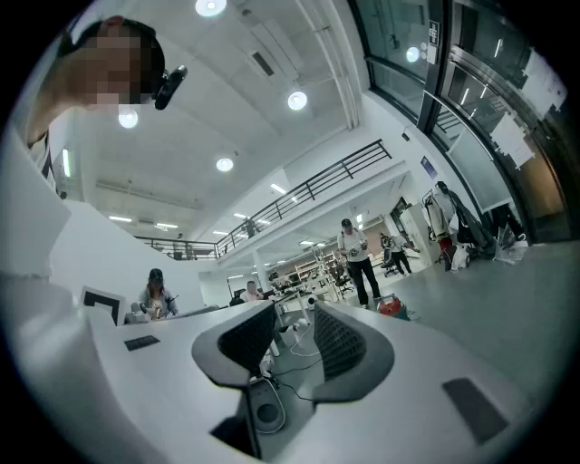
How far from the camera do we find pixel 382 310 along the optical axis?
1.174 m

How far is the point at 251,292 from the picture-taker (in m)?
2.751
